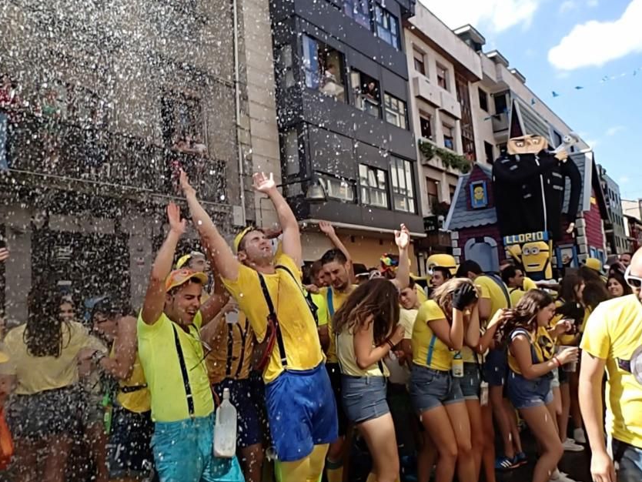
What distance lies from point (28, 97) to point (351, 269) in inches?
316

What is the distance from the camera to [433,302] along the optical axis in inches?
156

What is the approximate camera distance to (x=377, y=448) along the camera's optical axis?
10.6 feet

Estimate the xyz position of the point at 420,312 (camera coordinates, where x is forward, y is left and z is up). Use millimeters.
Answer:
(4055, -744, -537)

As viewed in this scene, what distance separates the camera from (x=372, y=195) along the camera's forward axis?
18.6 m

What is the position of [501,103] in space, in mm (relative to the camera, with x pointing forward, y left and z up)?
(30557, -10157, 7724)

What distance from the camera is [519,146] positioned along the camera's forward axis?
9.10 m

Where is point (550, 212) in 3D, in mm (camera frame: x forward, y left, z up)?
(8791, -3719, 468)

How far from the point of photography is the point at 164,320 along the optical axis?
9.52ft

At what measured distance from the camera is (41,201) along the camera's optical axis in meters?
9.98

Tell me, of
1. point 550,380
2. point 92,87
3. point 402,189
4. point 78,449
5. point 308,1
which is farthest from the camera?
point 402,189

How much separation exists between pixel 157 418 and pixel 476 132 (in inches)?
1066

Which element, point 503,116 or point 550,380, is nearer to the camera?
point 550,380

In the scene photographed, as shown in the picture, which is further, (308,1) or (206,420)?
(308,1)

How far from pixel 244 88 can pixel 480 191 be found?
23.8 feet

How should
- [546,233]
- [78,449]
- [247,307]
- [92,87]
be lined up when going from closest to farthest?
[247,307]
[78,449]
[546,233]
[92,87]

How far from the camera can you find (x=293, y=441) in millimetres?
2772

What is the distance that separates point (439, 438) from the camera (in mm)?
3665

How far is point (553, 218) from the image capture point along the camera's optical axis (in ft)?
28.9

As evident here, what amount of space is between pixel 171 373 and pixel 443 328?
1.92 metres

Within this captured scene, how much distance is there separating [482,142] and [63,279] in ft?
75.1

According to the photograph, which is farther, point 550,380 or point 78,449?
point 550,380

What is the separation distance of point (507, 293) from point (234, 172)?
10.6m
